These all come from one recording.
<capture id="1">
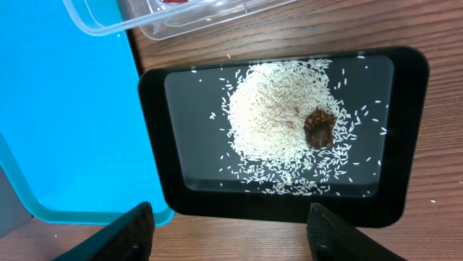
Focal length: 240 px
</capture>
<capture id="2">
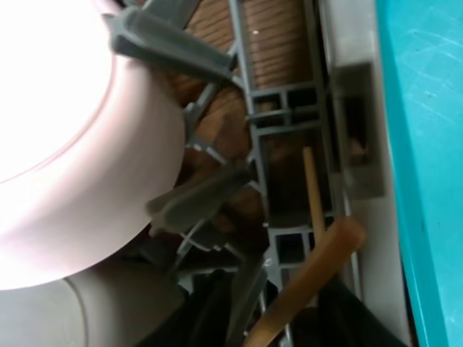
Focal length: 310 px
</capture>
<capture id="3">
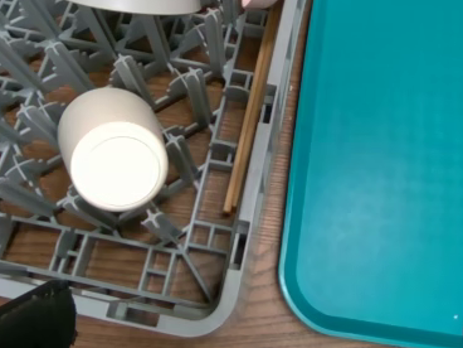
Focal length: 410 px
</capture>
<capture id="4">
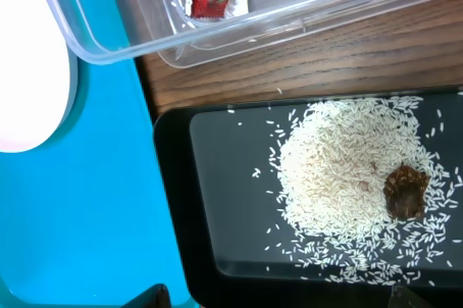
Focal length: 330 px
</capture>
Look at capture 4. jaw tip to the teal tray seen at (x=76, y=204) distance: 0.332 m
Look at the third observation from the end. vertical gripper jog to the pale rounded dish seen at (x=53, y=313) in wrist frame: down: 0.024 m
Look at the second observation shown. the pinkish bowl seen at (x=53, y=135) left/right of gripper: left
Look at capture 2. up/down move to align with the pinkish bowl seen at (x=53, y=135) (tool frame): up: 0.043 m
